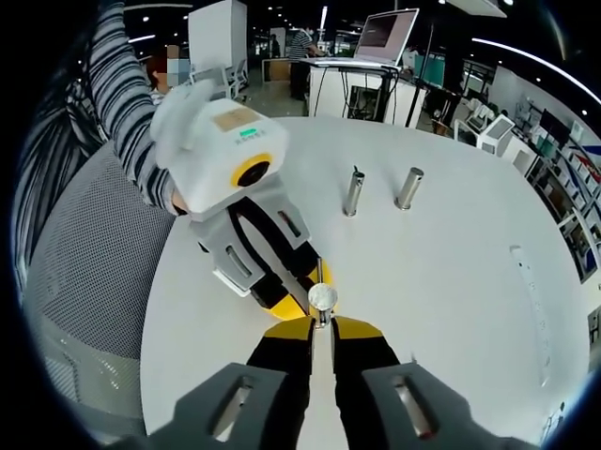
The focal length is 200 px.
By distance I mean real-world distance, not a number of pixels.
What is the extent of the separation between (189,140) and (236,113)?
0.095ft

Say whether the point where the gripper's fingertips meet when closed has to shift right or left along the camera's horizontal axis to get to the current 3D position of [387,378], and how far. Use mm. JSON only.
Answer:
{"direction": "right", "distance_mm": 20}

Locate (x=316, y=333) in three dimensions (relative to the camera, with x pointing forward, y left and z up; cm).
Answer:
(16.7, -0.4, -9.6)

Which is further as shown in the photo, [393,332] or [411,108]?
[411,108]

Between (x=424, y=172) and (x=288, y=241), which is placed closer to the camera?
(x=288, y=241)

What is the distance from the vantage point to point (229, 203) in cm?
13.3

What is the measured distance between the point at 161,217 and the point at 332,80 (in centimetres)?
194.2

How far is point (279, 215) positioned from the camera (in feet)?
0.530

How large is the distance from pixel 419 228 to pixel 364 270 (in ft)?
0.368

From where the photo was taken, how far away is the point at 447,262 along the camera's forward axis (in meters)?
0.218

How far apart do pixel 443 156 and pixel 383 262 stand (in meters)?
0.400

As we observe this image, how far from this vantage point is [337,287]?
197 mm

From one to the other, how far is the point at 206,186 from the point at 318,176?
0.773 feet

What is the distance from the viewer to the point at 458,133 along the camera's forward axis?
1.484m

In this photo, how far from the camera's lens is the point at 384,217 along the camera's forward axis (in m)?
0.261

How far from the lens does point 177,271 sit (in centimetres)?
19.3

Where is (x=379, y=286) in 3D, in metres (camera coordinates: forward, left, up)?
(0.199, -0.072, -0.061)

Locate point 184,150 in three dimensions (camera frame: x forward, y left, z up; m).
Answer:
(0.085, 0.069, 0.043)

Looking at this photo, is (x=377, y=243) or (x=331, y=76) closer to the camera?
(x=377, y=243)

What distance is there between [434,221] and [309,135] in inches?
12.13

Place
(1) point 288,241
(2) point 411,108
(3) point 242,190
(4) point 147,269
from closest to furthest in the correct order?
(3) point 242,190, (1) point 288,241, (4) point 147,269, (2) point 411,108

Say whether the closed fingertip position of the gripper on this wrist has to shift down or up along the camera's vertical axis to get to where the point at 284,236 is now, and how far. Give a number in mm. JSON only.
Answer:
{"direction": "up", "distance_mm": 56}

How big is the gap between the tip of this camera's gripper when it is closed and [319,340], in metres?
0.055

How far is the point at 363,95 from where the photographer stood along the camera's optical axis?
85.20 inches

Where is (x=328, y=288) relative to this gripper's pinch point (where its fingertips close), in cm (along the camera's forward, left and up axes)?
(0.3, -0.6, 2.3)

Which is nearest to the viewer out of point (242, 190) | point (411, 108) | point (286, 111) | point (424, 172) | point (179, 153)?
point (179, 153)

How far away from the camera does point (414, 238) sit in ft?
0.790
